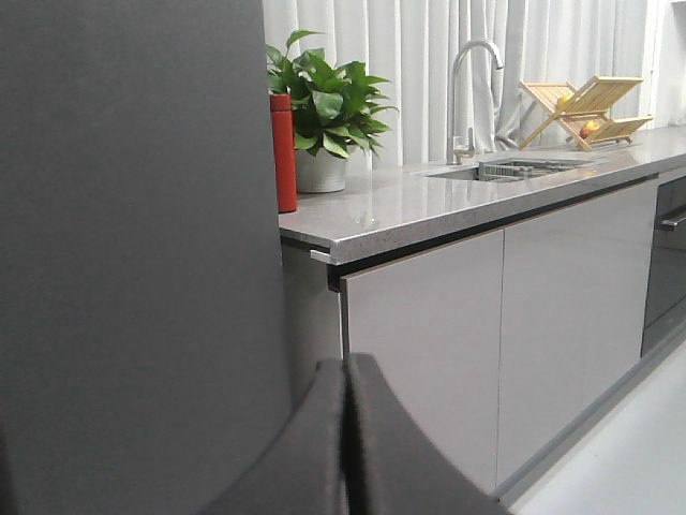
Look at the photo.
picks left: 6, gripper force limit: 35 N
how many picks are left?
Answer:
6 picks
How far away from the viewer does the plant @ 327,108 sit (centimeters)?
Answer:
Its depth is about 116.2 cm.
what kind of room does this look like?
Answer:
It looks like a kitchen, or a kitchen-style display area.
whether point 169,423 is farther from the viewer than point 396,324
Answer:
no
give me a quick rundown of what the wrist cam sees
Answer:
A grey countertop with pale cabinets below runs off to the right, with a leafy potted plant and a red cylindrical bottle at its near end. Further along are a sink with a curved metal tap and a wooden slatted rack holding what looks like fruit. A dark grey panel fills the left side, and pale curtains hang behind.
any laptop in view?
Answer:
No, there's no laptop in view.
